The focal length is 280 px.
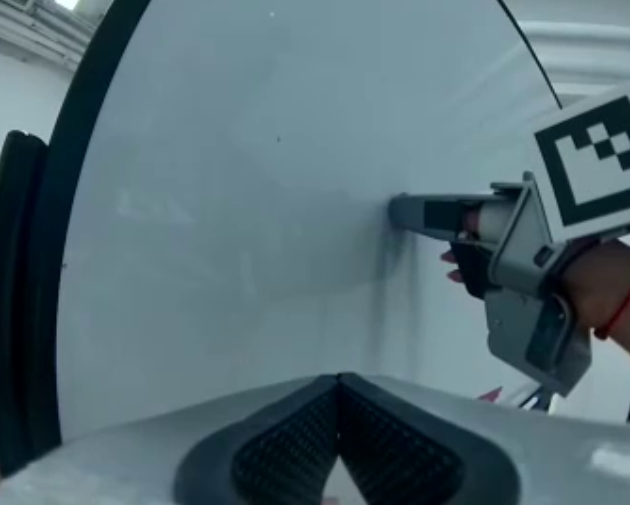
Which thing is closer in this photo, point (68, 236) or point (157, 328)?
point (68, 236)

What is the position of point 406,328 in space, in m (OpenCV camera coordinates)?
(0.087, 0.075, 0.265)

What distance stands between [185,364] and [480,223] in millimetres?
198

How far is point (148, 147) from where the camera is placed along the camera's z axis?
13.7 cm

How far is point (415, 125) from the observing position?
0.26m

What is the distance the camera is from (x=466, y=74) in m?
0.32

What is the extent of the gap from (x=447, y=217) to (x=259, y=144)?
0.14 metres

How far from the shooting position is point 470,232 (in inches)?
6.82

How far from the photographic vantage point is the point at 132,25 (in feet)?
0.40

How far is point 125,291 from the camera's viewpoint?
0.449 ft

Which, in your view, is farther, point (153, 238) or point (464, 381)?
point (464, 381)

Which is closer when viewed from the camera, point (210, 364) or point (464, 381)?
point (210, 364)

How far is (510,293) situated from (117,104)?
250 mm

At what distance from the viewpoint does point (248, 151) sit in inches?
6.66

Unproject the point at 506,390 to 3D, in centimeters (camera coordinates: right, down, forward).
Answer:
(36.5, 27.7, 46.5)

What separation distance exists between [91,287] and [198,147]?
0.10 meters

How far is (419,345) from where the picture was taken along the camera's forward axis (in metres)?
0.28

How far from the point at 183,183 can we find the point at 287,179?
2.64 inches

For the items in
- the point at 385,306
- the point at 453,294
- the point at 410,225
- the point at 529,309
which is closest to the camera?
the point at 529,309

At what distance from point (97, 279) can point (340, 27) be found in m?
0.26

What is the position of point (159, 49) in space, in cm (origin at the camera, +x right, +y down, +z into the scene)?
(-9.3, -11.7, 13.2)

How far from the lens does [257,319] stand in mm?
180

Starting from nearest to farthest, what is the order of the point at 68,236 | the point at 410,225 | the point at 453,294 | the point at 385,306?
the point at 68,236
the point at 410,225
the point at 385,306
the point at 453,294
